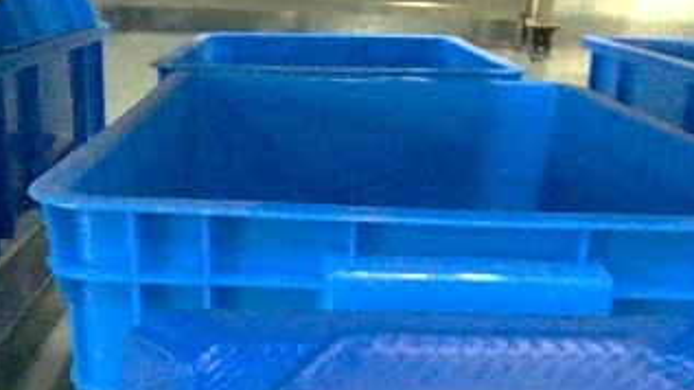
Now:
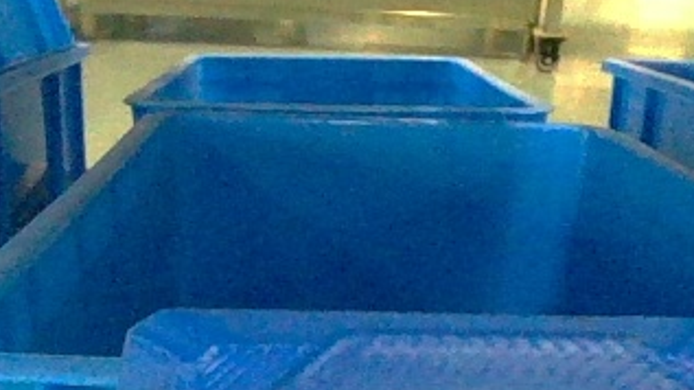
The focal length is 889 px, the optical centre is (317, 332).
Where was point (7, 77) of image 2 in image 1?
[44, 47]
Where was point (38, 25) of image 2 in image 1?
[66, 4]
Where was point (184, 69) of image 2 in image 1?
[198, 44]
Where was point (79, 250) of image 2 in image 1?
[132, 160]
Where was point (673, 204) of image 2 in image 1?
[623, 138]
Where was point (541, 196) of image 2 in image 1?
[517, 144]
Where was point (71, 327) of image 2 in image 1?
hidden
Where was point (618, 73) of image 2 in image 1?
[595, 48]
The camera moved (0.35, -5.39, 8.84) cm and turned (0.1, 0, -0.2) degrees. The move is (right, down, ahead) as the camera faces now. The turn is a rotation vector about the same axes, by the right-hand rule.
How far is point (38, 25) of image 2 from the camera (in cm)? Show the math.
Same point in image 1: (66, 4)
Lens distortion: small
Without the rotation = (66, 4) rotated by (-0.1, 0, 0.2) degrees = (67, 5)
Shift in x = 67 - 38 = 29 px
Pixels from centre = 67 - 317 = -250 px
Depth = (focal length * move right - pixels from centre * move ahead) / shift = (889 * 0.35 - (-250) * 8.84) / 29 = (311.15 - (-2210)) / 29 = 2521.15 / 29 = 86.9 cm
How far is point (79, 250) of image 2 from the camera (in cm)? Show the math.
Same point in image 1: (132, 160)
Lens distortion: small
Without the rotation = (132, 160) rotated by (-0.1, 0, 0.2) degrees = (133, 161)
Shift in y = 161 - 250 = -89 px
Pixels from centre = 161 - 332 = -171 px
Depth = (focal length * move down - pixels from centre * move ahead) / shift = (889 * (-5.39) - (-171) * 8.84) / (-89) = (-4791.71 - (-1511.64)) / (-89) = -3280.07 / (-89) = 36.9 cm
